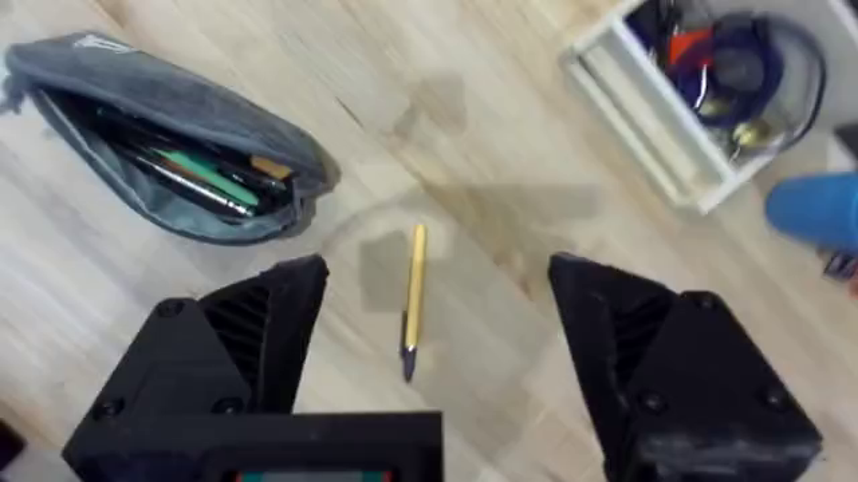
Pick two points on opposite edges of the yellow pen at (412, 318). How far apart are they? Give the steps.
Actual span ≈ 14.0 cm
Endpoints: (405, 379), (423, 226)
Apparent span = √((423 - 405)² + (379 - 226)²) = 154 px
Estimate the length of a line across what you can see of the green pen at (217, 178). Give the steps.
Actual span ≈ 7.5 cm
Endpoints: (171, 151), (257, 202)
Apparent span = √((257 - 171)² + (202 - 151)²) = 100 px
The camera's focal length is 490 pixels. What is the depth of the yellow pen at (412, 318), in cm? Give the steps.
Depth = focal length · actual span / apparent span = 490 · 14.0 / 154 = 44.5 cm
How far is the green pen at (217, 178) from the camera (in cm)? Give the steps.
Depth = focal length · actual span / apparent span = 490 · 7.5 / 100 = 36.8 cm
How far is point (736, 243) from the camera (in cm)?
46.1
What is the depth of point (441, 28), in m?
0.426
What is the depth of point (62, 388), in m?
0.430
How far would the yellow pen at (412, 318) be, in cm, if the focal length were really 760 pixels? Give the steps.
Depth = focal length · actual span / apparent span = 760 · 14.0 / 154 = 69.1 cm
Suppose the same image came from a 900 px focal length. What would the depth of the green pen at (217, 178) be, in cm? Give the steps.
Depth = focal length · actual span / apparent span = 900 · 7.5 / 100 = 67.5 cm
